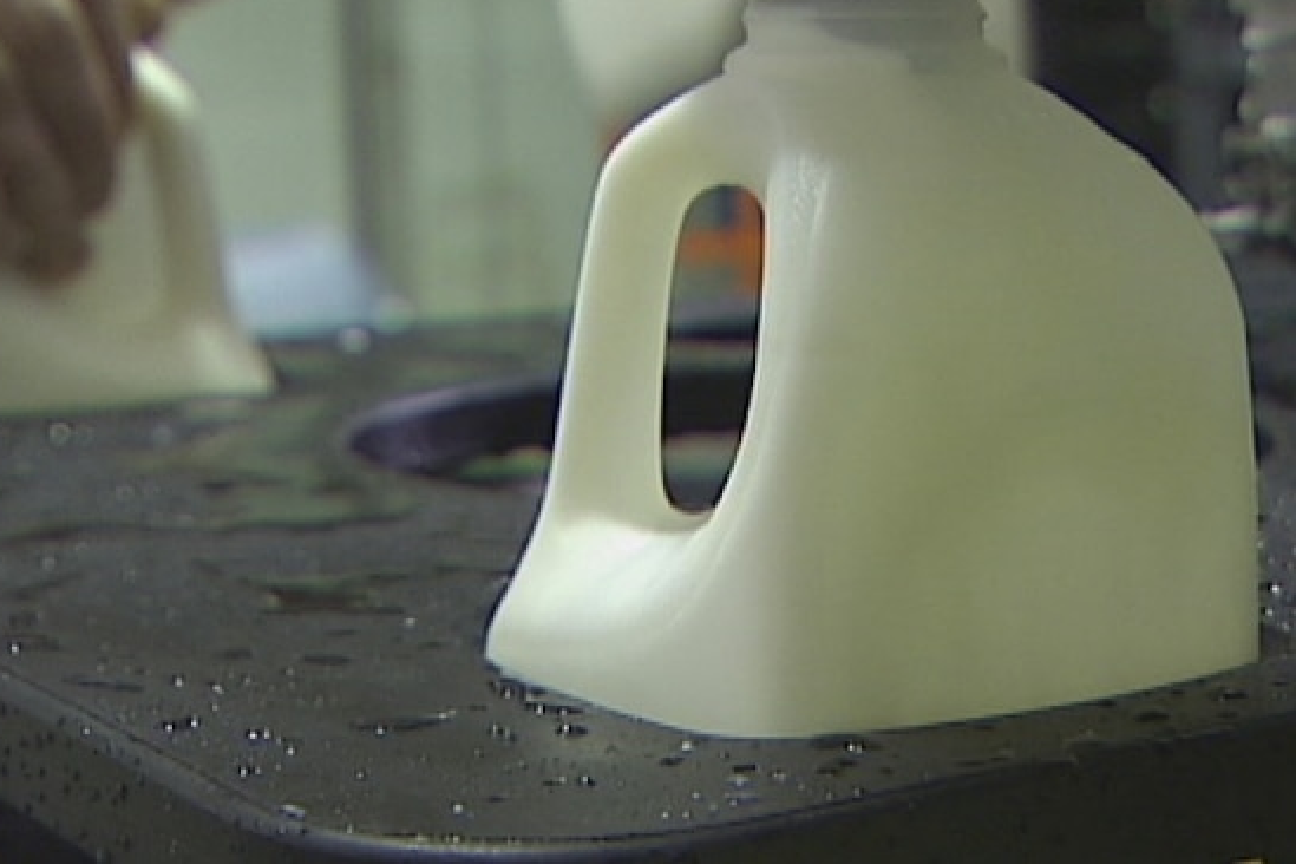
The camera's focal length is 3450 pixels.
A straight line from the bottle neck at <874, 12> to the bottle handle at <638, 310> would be 7.0 centimetres long.
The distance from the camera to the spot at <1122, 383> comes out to 59.4 centimetres.
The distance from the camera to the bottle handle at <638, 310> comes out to 62.0 centimetres.
